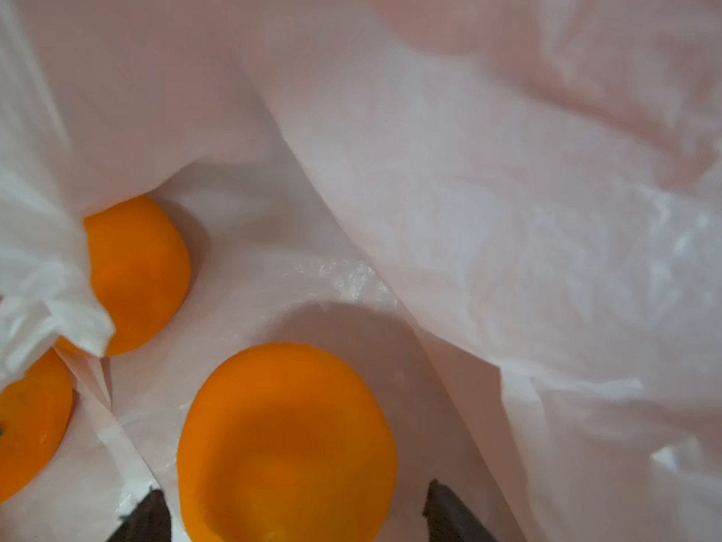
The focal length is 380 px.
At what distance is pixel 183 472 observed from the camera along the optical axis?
0.11 m

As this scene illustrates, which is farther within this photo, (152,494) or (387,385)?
(387,385)

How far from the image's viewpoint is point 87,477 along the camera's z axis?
0.16m

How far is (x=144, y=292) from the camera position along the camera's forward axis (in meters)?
0.16

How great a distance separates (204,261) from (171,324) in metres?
0.04

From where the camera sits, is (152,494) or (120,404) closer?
(152,494)

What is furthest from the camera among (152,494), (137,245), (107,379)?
(107,379)

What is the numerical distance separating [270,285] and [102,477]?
0.12 m

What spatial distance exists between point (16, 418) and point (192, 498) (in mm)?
107

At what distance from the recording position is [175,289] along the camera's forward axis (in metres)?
0.17

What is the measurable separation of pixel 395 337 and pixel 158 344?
120 millimetres

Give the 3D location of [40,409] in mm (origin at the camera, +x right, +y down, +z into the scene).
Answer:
(-144, 58, 149)

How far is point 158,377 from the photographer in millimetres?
176

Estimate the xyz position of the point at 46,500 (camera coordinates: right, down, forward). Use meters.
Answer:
(-0.151, 0.104, 0.158)

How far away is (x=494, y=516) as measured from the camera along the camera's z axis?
148 millimetres

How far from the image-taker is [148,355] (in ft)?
0.59

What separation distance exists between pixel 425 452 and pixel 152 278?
0.14 m

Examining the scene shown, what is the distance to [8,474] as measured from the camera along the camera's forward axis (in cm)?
13.9

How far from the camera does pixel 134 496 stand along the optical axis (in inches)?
6.14

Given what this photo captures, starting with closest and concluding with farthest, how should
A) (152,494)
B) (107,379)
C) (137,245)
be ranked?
(152,494) → (137,245) → (107,379)

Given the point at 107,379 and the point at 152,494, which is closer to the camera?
the point at 152,494

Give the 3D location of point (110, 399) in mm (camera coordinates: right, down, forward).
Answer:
(-127, 61, 174)
